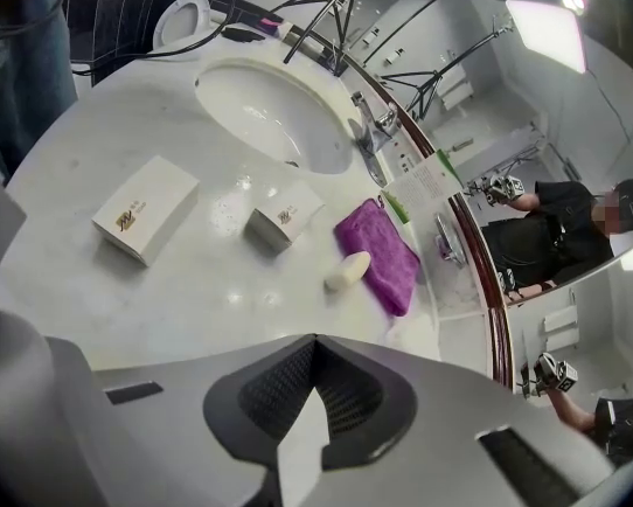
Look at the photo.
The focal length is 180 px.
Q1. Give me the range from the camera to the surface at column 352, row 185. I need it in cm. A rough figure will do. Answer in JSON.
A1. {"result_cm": 29}

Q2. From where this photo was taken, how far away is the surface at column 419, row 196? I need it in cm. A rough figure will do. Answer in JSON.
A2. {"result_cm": 32}

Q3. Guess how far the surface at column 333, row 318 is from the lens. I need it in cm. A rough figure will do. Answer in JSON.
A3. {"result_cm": 17}

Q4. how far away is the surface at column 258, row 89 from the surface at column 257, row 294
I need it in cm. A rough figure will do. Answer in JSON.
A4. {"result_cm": 51}

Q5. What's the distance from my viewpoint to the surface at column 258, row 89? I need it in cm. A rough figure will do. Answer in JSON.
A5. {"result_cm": 34}

